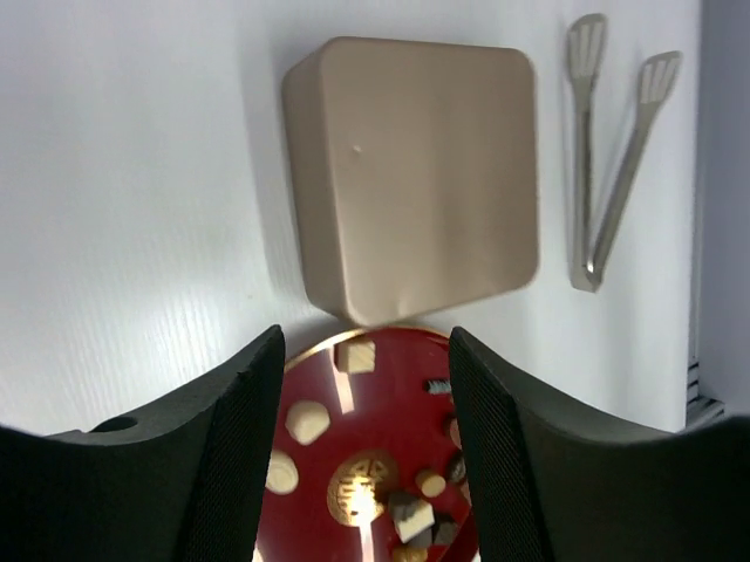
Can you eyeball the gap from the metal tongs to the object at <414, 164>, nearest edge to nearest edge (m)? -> ~0.121 meters
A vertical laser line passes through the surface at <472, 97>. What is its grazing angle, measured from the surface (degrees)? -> ~89°
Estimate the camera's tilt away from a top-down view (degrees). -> ~31°
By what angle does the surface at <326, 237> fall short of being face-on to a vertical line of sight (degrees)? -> ~89°
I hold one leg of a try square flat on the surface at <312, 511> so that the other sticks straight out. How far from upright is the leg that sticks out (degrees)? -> ~1°
